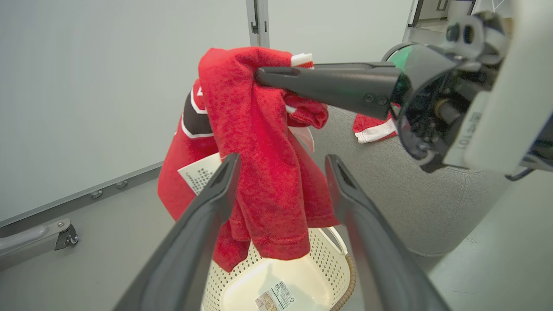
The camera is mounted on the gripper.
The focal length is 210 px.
how far is the jersey at (254, 143) from the surface at (179, 41) in real life
A: 727 mm
B: 349 mm
C: 1513 mm
D: 3150 mm
Answer: A: 727 mm
Work out whether the jersey at (254, 143) or the surface at (153, 212) is the more distant one.
A: the jersey at (254, 143)
B: the surface at (153, 212)
Answer: B: the surface at (153, 212)
Depth to the surface at (351, 117), please.
A: 538 mm
B: 911 mm
Answer: A: 538 mm
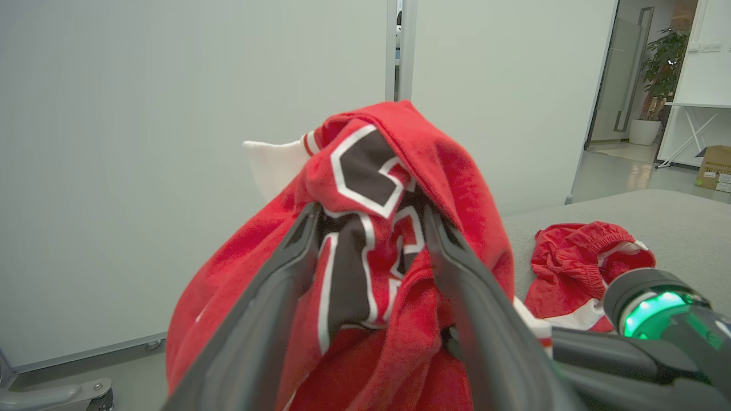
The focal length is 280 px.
how far is the black-and-white numerals at (365, 188) from the surface at (124, 182) in real life
A: 433 mm
B: 756 mm
Answer: B: 756 mm
Work out whether the black-and-white numerals at (365, 188) or the surface at (124, 182) is the more distant one.
A: the surface at (124, 182)
B: the black-and-white numerals at (365, 188)
Answer: A: the surface at (124, 182)
Depth to the surface at (666, 257), please.
A: 64 mm
B: 266 mm
C: 544 mm
D: 130 mm
Answer: C: 544 mm
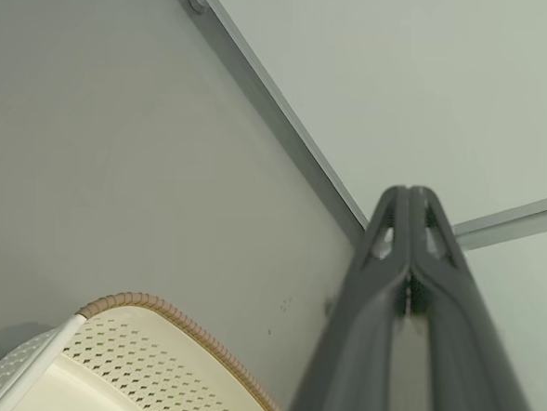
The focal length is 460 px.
how far is the surface at (310, 50) from the basket at (107, 377) in real life
A: 582 mm
B: 1020 mm
Answer: A: 582 mm
Work out whether the basket at (107, 377) or the surface at (534, 167) is the more distant one.
A: the basket at (107, 377)
B: the surface at (534, 167)
Answer: B: the surface at (534, 167)
Depth to the surface at (302, 265), please.
A: 433 mm
B: 934 mm
Answer: B: 934 mm
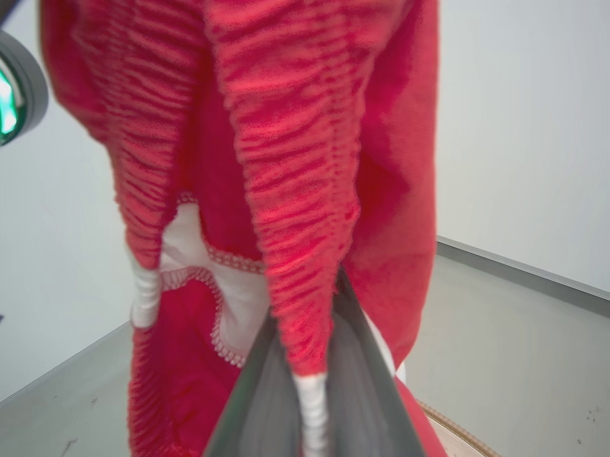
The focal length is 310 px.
how far is the surface at (73, 402) from the surface at (446, 151) in real life
A: 1982 mm
B: 546 mm
C: 1040 mm
D: 286 mm
Answer: C: 1040 mm
Work out whether the surface at (446, 151) or the surface at (581, 129) is the more distant one.
A: the surface at (581, 129)
B: the surface at (446, 151)
Answer: B: the surface at (446, 151)
Depth to the surface at (494, 275), please.
A: 842 mm
B: 1256 mm
Answer: A: 842 mm
